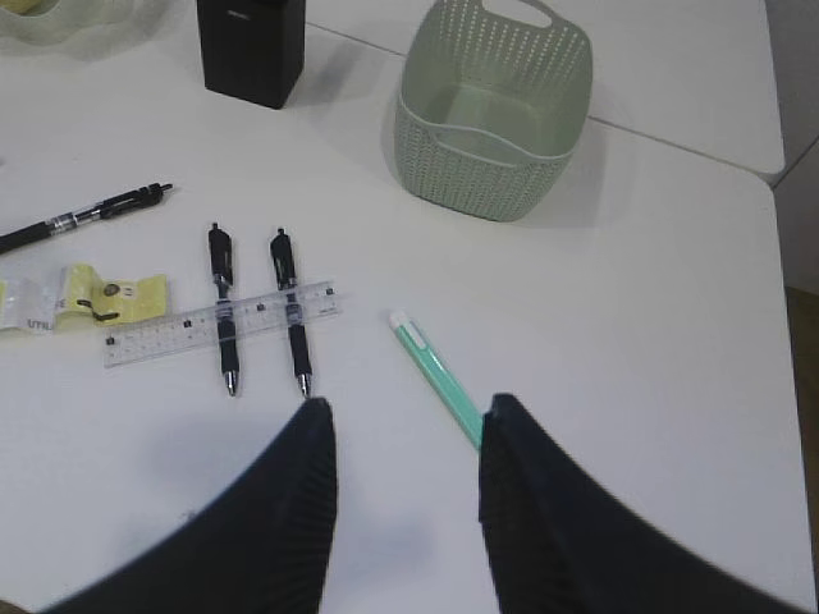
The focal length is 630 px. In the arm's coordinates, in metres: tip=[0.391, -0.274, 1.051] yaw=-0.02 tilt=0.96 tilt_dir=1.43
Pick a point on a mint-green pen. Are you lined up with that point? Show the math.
Mint-green pen: at (442, 380)
Going straight down, the gripper lands at: (317, 573)
Error right in the image ≈ 0.080 m
Error up in the image ≈ 0.123 m
Image right, in the arm's axes = (cos(yaw), sin(yaw)) = (cos(-0.02), sin(-0.02)) = (1.000, -0.020)
Image up, in the arm's axes = (-sin(yaw), cos(yaw)) = (0.020, 1.000)
Move = error right * image right + error up * image up = 0.080 * (1.000, -0.020) + 0.123 * (0.020, 1.000) = (0.082, 0.121) m
New position = tip + move = (0.391, -0.274) + (0.082, 0.121) = (0.473, -0.153) m
Length of the move = sqrt(0.082^2 + 0.121^2) = 0.146 m
Lined up (within 0.02 m)? 0.146 >= 0.02, so no
